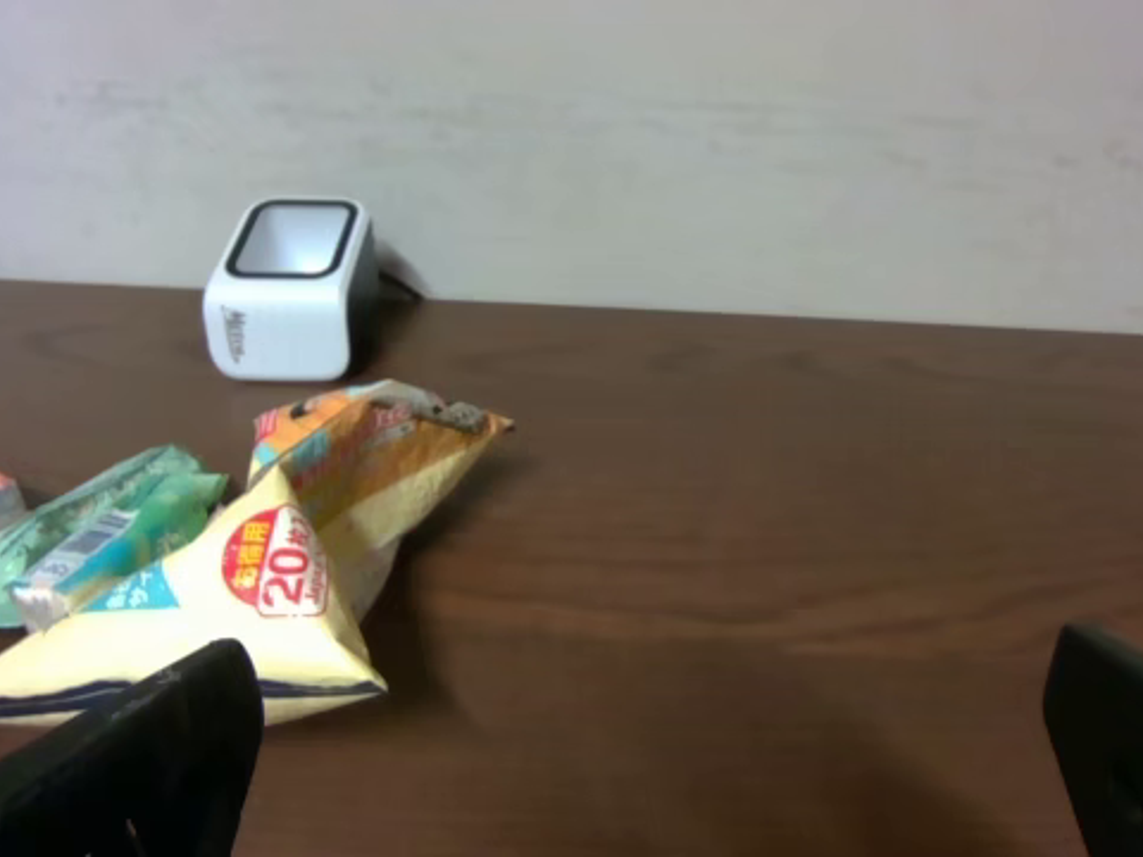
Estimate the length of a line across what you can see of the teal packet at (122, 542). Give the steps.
True size ~ 9.9 cm
Endpoints: (19, 610), (224, 476)
Apparent size = sqrt((224 - 19)**2 + (610 - 476)**2) = 245 px
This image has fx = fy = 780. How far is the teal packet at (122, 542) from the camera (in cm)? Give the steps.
Distance = focal length * true size / apparent size = 780 * 9.9 / 245 = 31.5 cm
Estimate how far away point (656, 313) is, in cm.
60.3
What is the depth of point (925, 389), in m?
0.51
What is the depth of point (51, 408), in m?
0.46
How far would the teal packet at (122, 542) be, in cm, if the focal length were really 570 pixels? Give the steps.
Distance = focal length * true size / apparent size = 570 * 9.9 / 245 = 23.0 cm
